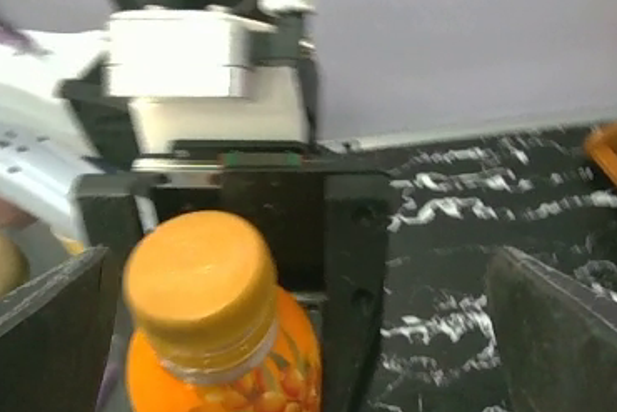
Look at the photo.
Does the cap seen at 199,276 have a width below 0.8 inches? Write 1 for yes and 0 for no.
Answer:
0
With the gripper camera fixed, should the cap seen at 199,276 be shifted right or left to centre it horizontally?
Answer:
right
